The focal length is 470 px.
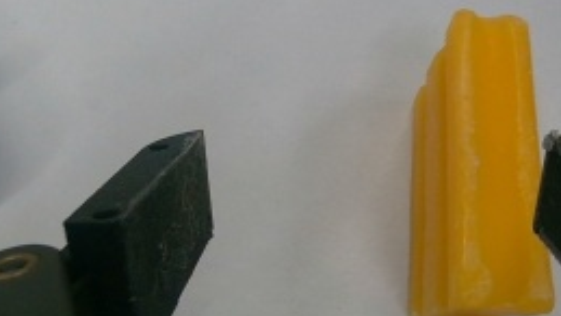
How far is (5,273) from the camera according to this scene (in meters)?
0.07

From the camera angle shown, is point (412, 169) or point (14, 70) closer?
point (412, 169)

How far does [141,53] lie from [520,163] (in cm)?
18.8

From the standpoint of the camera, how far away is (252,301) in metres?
0.20

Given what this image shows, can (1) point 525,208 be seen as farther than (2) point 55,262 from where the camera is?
Yes

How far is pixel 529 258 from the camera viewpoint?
0.433 ft

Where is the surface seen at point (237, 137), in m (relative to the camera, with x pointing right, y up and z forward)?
(-0.020, 0.010, 0.228)

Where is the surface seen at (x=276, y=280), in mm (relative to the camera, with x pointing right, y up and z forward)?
(-1, -52, 200)

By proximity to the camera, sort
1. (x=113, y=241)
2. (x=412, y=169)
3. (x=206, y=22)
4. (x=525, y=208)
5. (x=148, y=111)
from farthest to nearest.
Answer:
(x=206, y=22), (x=148, y=111), (x=412, y=169), (x=525, y=208), (x=113, y=241)

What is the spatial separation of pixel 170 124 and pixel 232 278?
8.0cm

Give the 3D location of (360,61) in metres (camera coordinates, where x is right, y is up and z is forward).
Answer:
(0.042, 0.050, 0.243)

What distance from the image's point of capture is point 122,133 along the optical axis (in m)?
0.23

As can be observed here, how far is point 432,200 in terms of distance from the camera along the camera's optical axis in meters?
0.17

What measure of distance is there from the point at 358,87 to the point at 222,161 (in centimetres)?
7.7

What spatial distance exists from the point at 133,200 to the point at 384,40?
0.20m

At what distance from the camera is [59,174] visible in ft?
0.74

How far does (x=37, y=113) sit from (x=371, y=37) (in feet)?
0.55

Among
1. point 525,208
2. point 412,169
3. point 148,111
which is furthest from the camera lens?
point 148,111

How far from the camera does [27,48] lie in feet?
0.83

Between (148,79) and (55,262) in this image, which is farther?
(148,79)

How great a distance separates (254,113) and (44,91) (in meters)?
0.10

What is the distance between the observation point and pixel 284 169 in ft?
0.72

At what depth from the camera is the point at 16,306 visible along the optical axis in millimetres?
67
